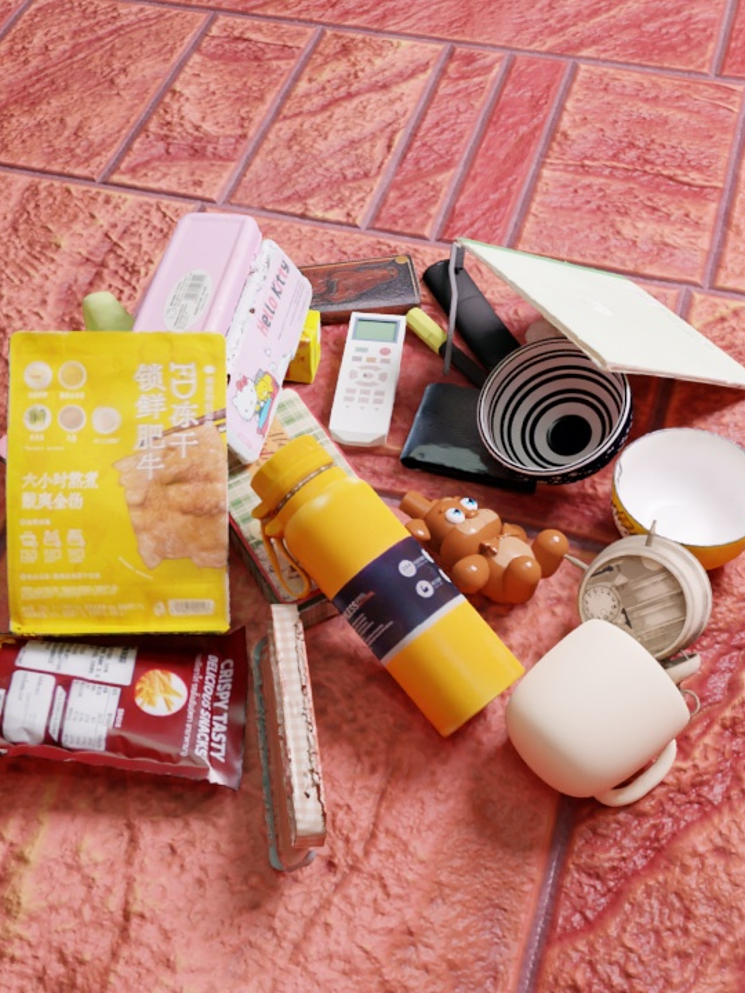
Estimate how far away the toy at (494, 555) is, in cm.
97.7
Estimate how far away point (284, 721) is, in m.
0.868
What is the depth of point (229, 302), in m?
0.992
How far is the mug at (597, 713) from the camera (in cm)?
86.4
